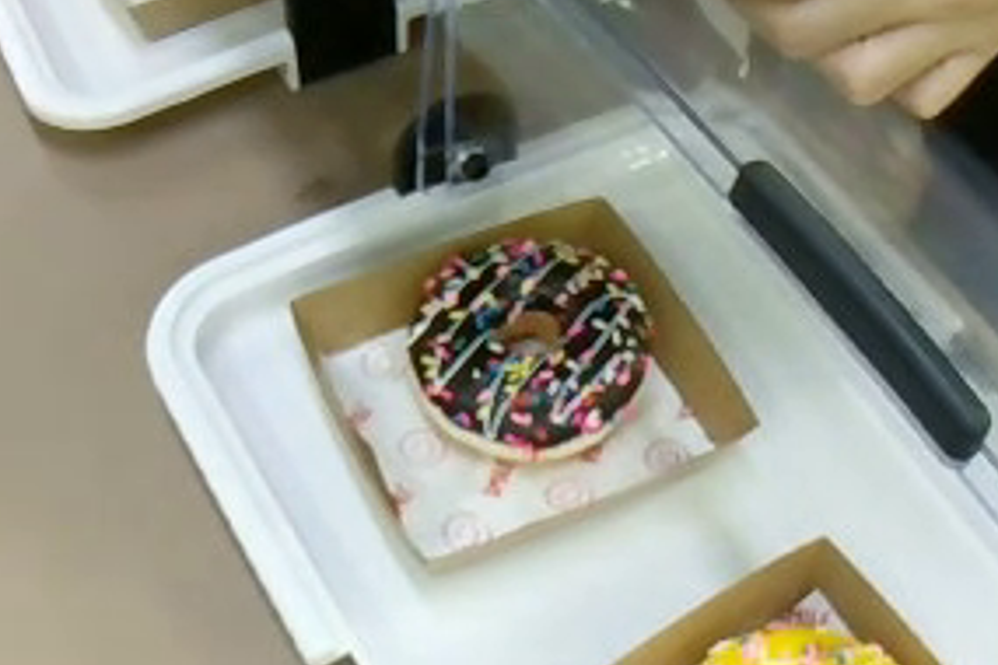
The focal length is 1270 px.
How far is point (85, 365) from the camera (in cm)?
50.5
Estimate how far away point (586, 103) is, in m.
0.588
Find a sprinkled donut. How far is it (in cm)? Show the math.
Pixel: (527, 348)
Opposite edges: (411, 350), (649, 350)
Apparent span = 649 - 411 = 238 px
Actual span ~ 9.1 cm
Distance = focal length * actual span / apparent span = 1270 * 9.1 / 238 = 48.6 cm
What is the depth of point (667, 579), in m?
0.472
